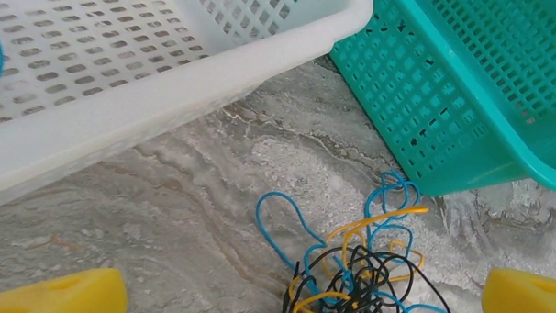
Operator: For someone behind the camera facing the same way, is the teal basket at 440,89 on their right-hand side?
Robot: Yes.
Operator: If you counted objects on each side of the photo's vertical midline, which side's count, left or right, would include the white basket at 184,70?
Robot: Left.
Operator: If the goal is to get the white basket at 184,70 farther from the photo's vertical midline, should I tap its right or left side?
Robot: Right.
